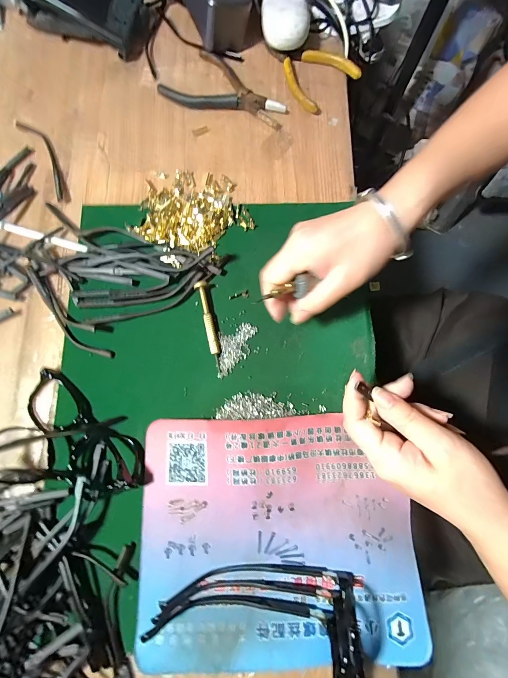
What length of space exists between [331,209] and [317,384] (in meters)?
0.197

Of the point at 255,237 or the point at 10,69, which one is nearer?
the point at 255,237

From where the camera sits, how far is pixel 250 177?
338 mm

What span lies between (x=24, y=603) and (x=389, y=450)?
32.0 centimetres

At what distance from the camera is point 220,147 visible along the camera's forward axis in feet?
1.131

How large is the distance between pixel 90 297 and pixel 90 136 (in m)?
0.210

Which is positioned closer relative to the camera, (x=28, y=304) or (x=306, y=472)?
(x=306, y=472)

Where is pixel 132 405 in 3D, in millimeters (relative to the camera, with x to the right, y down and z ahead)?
(-121, 66, 290)

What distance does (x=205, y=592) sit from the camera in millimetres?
251

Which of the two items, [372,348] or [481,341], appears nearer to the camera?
[372,348]

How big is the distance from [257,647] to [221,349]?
0.251m

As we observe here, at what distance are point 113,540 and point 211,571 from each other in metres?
0.104

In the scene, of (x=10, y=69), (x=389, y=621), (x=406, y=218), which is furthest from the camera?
(x=10, y=69)

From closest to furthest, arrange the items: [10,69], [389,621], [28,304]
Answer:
[389,621], [28,304], [10,69]

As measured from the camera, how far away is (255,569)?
0.254m

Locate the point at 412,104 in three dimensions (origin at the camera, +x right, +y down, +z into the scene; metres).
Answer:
(0.604, -0.891, 1.109)

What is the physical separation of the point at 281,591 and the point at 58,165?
505 mm

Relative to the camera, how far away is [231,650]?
0.239 meters

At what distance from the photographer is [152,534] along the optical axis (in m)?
0.264

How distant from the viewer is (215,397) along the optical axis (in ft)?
0.951

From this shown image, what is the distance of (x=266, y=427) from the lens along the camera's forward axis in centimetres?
26.5

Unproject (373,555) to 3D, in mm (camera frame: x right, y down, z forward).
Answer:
(104, 187, 253)

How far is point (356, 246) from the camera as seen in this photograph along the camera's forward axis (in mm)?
201
